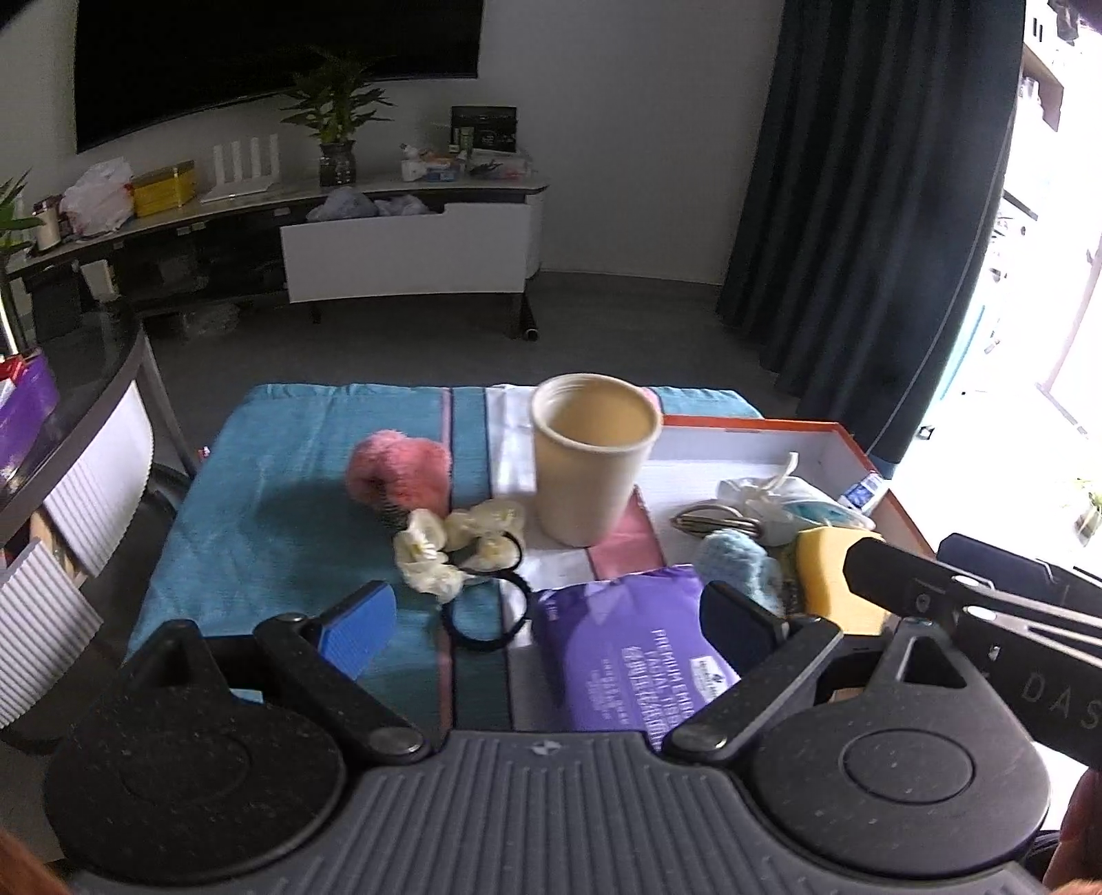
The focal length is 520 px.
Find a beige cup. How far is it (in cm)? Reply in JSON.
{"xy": [593, 454], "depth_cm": 30.8}
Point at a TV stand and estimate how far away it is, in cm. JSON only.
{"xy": [406, 233], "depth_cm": 107.1}
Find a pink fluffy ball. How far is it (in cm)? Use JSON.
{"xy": [397, 469], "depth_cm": 33.9}
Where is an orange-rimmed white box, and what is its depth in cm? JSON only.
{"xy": [771, 427], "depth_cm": 45.6}
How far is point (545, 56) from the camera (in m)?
1.138
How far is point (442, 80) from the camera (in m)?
1.145
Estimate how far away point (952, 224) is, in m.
0.676
